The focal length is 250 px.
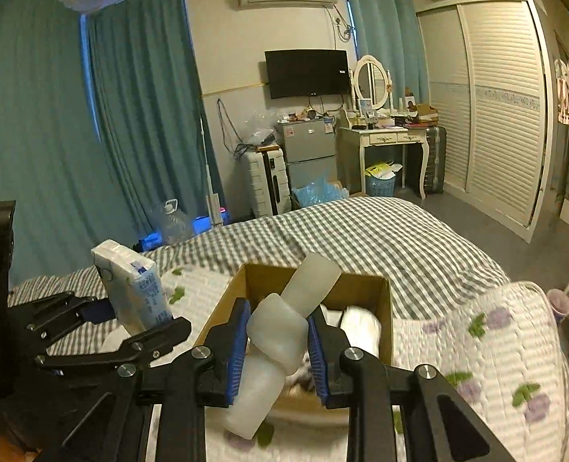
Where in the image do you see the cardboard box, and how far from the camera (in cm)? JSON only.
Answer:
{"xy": [385, 292], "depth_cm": 31.2}

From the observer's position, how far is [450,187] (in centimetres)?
212.4

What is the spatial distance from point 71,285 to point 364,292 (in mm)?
776

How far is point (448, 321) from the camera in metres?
0.309

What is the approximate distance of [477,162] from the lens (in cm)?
170.6

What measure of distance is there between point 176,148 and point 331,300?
6.619 feet

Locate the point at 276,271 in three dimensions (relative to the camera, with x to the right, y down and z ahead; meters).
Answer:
(-0.011, 0.060, 0.362)

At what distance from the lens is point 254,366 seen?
10.1cm

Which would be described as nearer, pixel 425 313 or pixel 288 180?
pixel 425 313

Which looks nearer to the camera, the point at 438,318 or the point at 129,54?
the point at 438,318

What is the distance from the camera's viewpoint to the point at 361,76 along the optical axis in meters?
1.851

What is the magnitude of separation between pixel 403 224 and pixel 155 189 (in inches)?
81.47

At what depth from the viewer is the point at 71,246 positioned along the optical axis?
104.8cm

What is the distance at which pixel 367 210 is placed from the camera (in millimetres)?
663

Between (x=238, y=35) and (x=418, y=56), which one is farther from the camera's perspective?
(x=418, y=56)

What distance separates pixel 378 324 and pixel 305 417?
145 mm

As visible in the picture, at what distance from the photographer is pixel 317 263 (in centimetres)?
12.3

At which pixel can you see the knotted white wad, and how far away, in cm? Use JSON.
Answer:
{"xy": [277, 334], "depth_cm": 10.6}

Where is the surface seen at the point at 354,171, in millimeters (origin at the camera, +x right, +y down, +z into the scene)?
(589, -508, 2003)
